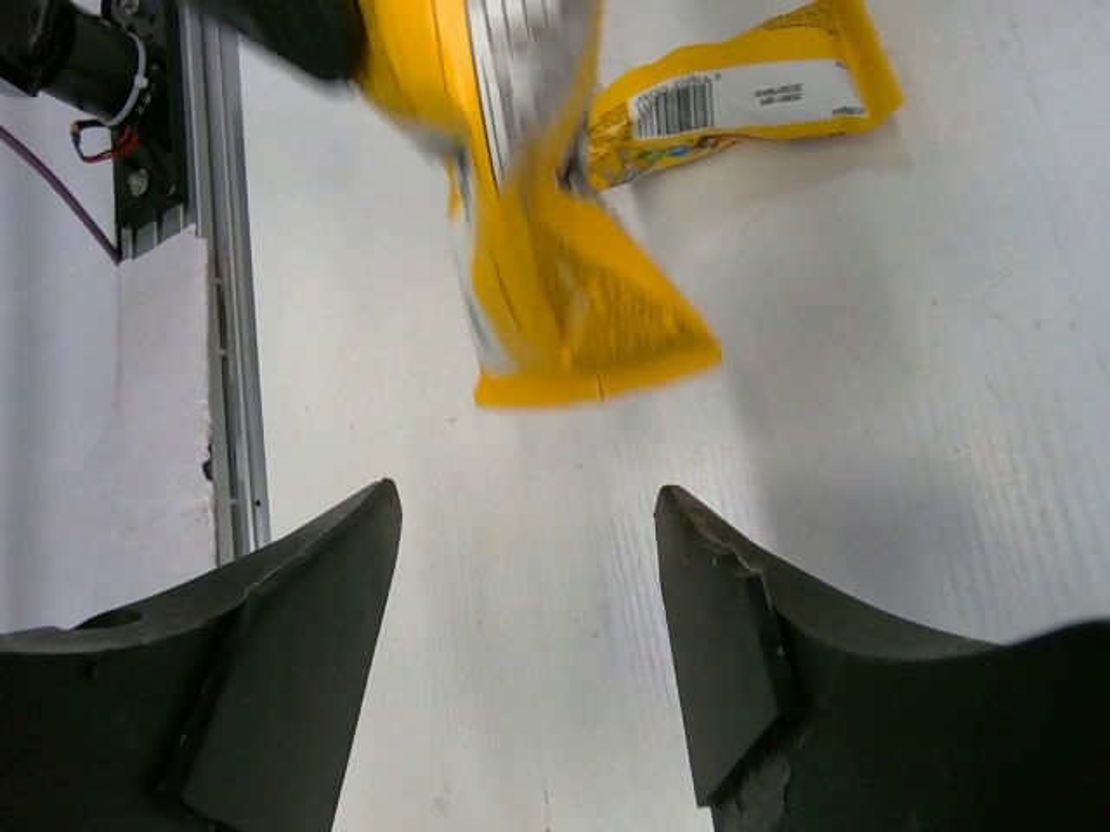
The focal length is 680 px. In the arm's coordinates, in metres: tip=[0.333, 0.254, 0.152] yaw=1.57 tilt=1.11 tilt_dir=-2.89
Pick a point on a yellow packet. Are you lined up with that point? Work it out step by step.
Yellow packet: pixel (803, 77)
Where the gripper would land, going straight down: (693, 518)
Error right in the picture: about 0.054 m
Error up in the picture: about 0.152 m
Picture right, in the arm's axes = (cos(yaw), sin(yaw)) = (cos(1.57), sin(1.57)) = (0.001, 1.000)
Picture up, in the arm's axes = (-sin(yaw), cos(yaw)) = (-1.000, 0.001)
Move = error right * picture right + error up * picture up = 0.054 * (0.001, 1.000) + 0.152 * (-1.000, 0.001) = (-0.152, 0.054) m
Target = tip + move = (0.333, 0.254) + (-0.152, 0.054) = (0.181, 0.308) m
Distance to move = sqrt((-0.152)^2 + 0.054^2) = 0.161 m
Lined up (within 0.02 m)? 0.161 >= 0.02, so no
